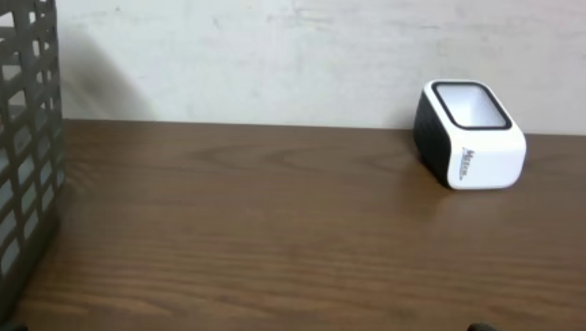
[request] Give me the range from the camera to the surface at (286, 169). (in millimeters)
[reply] 507 mm.
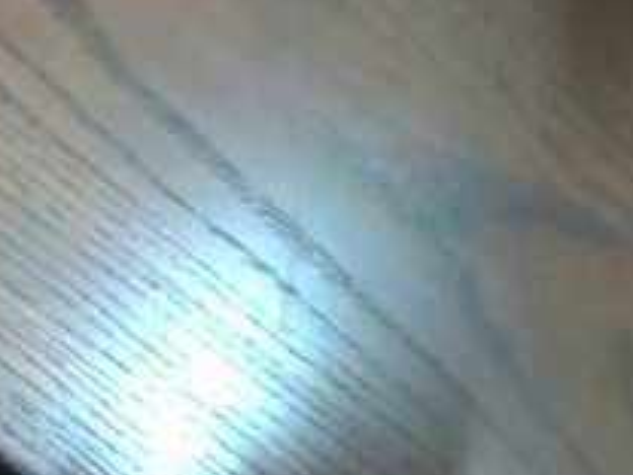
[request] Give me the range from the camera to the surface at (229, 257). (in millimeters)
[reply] 347 mm.
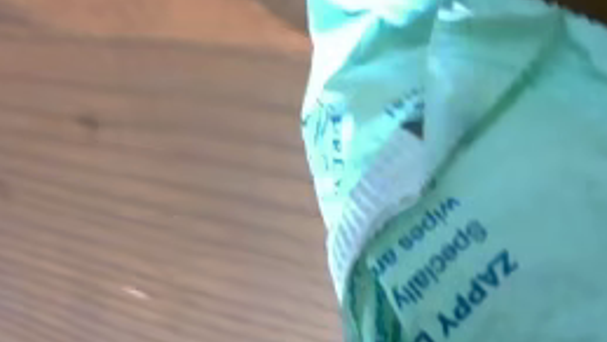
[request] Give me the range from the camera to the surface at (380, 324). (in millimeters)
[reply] 69 mm.
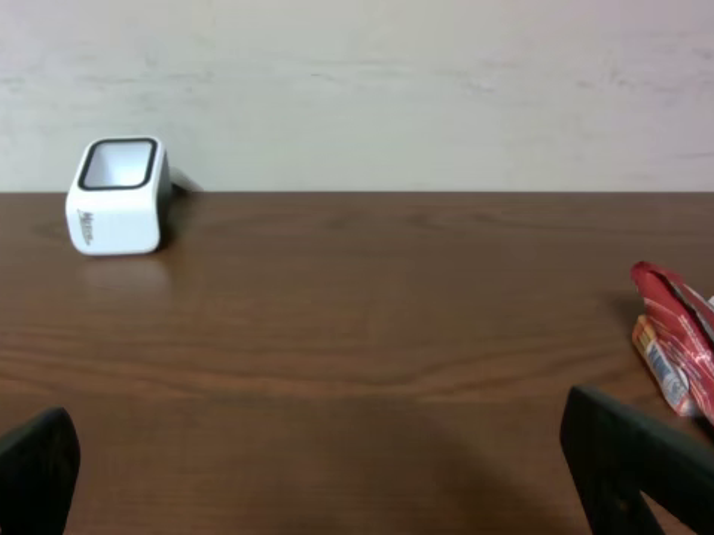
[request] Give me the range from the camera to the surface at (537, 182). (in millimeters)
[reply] 617 mm.
